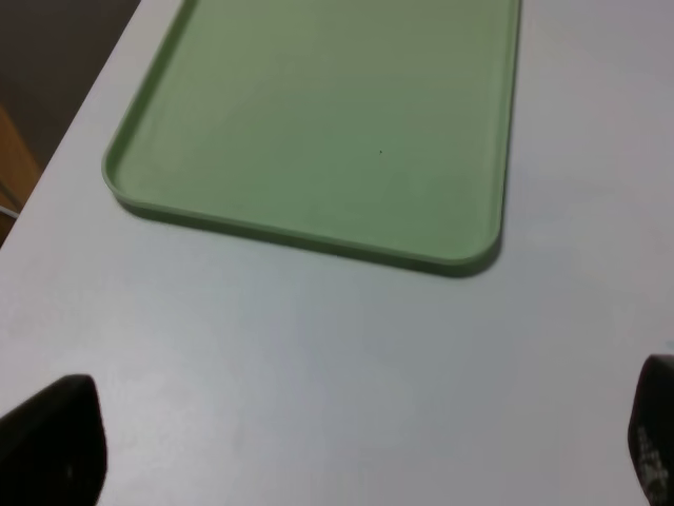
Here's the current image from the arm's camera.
Would you say point column 182, row 410 lies more than 20 cm from where the camera is?
Answer: yes
Is point column 514, row 105 more remote from the camera than point column 520, row 380?
Answer: yes
Can you tell how much farther the camera is from point column 611, row 166 than from point column 23, row 368 in centimeters?
Answer: The depth of point column 611, row 166 exceeds that of point column 23, row 368 by 9.0 cm.
So is point column 415, row 353 further from the camera than 20 cm, would you say?
Answer: yes
How far is point column 592, row 354 from me, looking through this camera in centimeters?
Answer: The depth of point column 592, row 354 is 37.9 cm.
What's the 3D distance point column 611, row 166 to point column 182, row 410 in centimeters?
Answer: Straight-line distance, point column 611, row 166 to point column 182, row 410: 32.9 cm.
Could you work out the distance between point column 514, row 105 and point column 23, row 368 in centimeters?
Answer: The actual distance between point column 514, row 105 and point column 23, row 368 is close to 37.3 cm.
